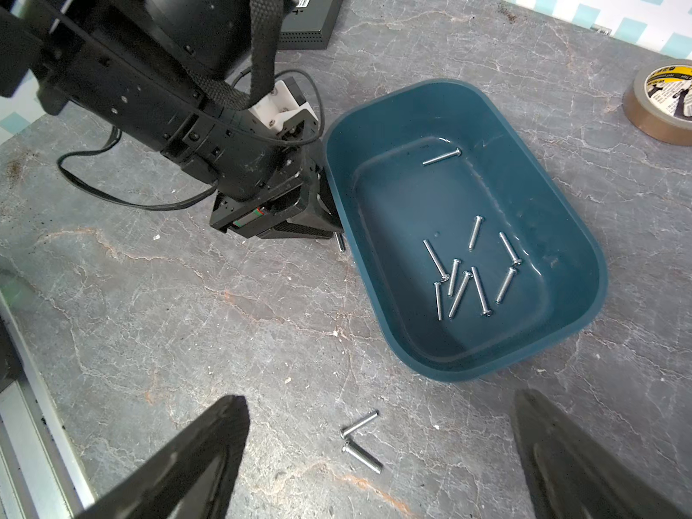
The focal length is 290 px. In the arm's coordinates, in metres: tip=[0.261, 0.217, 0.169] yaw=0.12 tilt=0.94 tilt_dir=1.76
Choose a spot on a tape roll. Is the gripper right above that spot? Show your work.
Tape roll: at (680, 102)
Where the gripper would land: (399, 413)
Error right in the picture: about 0.311 m
Error up in the picture: about 0.278 m
Picture right, in the arm's axes = (cos(yaw), sin(yaw)) = (cos(0.12), sin(0.12)) = (0.993, 0.120)
Picture up, in the arm's axes = (-sin(yaw), cos(yaw)) = (-0.120, 0.993)
Move = error right * picture right + error up * picture up = 0.311 * (0.993, 0.120) + 0.278 * (-0.120, 0.993) = (0.275, 0.313) m
Goal = tip + move = (0.261, 0.217) + (0.275, 0.313) = (0.536, 0.530) m
Distance to move = sqrt(0.275^2 + 0.313^2) = 0.417 m
Lined up (within 0.02 m)? 0.417 >= 0.02, so no
